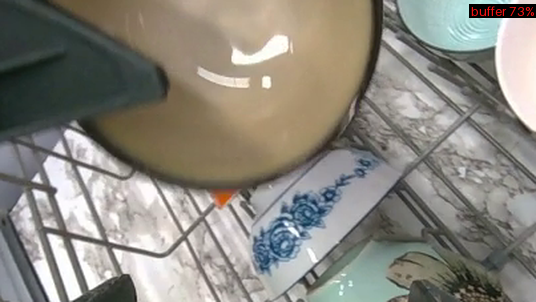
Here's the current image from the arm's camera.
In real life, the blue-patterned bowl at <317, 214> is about 3.9 inches long.
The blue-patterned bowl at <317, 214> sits 11.4 inches from the camera.
